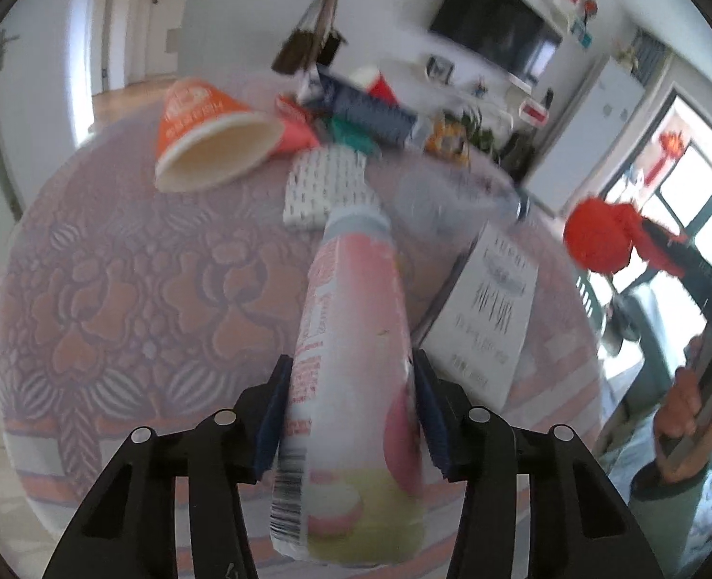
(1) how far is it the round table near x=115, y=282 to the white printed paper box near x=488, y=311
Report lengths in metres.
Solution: Around 0.215 m
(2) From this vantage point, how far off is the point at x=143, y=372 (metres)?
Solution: Around 0.111 m
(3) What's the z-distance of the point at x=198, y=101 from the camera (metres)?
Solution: Around 0.170 m
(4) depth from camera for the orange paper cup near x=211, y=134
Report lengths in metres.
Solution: Around 0.157 m
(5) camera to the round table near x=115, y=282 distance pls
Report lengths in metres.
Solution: Around 0.128 m
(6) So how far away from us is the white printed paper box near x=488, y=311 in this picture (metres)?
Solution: Around 0.153 m
